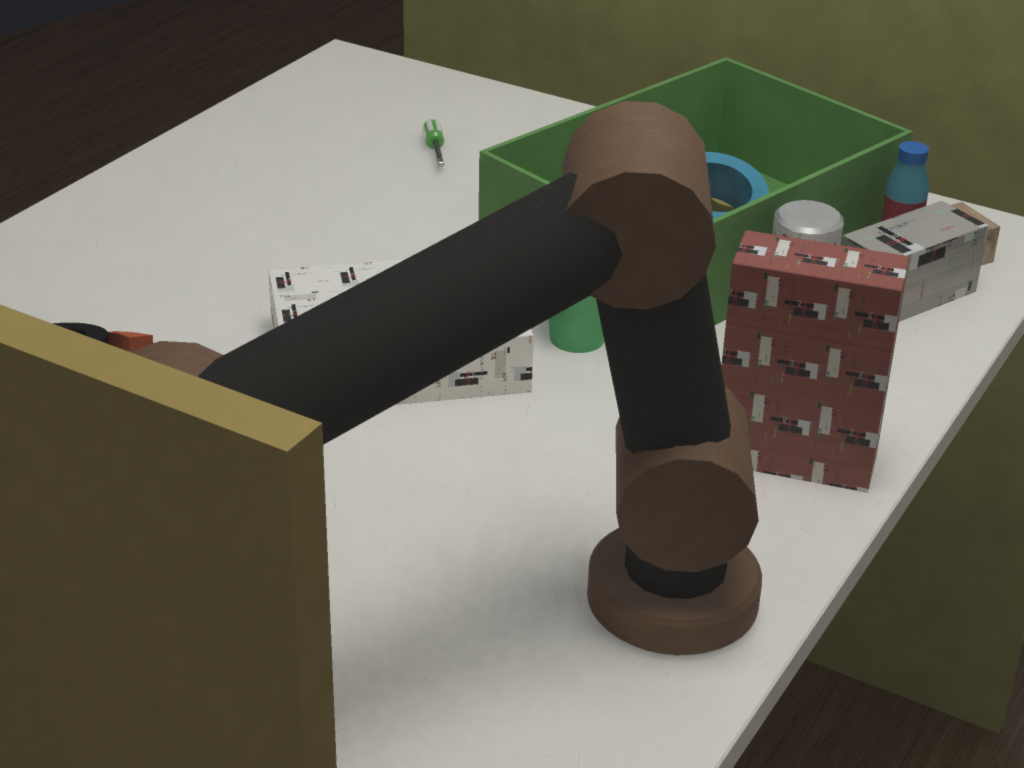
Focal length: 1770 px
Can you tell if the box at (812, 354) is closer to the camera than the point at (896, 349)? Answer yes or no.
Yes.

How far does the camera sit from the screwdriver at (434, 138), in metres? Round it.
Approx. 2.1 m.

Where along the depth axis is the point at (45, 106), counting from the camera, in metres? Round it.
Approx. 4.3 m.

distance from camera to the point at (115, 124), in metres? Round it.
Approx. 4.2 m.

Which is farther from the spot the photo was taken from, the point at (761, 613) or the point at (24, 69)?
The point at (24, 69).

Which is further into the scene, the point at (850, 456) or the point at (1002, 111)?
The point at (1002, 111).

